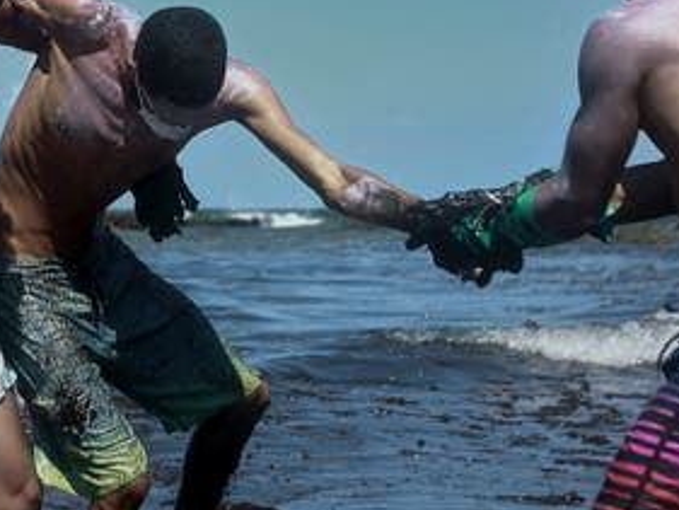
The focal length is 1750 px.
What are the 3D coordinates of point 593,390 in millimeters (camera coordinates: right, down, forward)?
(1707, 917, 12128)

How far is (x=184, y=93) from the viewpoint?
482cm

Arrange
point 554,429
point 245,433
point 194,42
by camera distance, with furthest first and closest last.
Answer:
1. point 554,429
2. point 245,433
3. point 194,42

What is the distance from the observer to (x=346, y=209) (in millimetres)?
5084

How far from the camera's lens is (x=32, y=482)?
4.67m

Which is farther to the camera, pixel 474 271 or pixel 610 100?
pixel 474 271

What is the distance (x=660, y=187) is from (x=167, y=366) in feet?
6.03

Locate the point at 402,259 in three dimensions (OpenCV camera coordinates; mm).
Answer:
(1225, 96, 34965)

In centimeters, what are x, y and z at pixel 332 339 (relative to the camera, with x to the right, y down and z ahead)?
(-7, 73, 1529)

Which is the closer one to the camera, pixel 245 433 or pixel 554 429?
pixel 245 433

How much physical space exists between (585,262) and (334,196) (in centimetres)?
2862

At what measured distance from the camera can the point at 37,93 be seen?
505 centimetres

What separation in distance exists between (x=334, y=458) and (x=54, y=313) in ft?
12.7

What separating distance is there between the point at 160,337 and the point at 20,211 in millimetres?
641

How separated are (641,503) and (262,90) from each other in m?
1.84

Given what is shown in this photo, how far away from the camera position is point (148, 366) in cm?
547

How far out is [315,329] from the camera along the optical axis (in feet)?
54.3

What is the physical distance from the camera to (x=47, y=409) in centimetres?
511

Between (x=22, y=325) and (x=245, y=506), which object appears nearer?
(x=22, y=325)

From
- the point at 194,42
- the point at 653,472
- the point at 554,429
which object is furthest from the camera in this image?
the point at 554,429

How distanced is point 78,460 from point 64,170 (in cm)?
87

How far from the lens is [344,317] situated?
60.5 feet

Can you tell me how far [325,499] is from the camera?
763 centimetres
